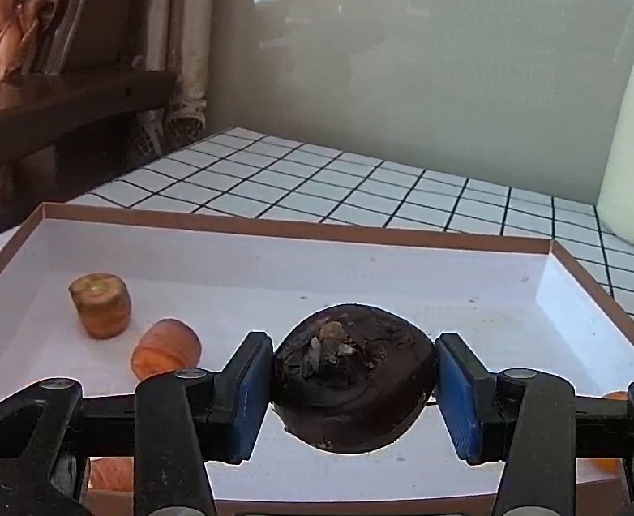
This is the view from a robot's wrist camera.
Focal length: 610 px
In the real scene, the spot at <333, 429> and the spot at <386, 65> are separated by 23.0 in, point to point.
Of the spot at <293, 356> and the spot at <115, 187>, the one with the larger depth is the spot at <115, 187>.
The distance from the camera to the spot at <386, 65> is 25.5 in.
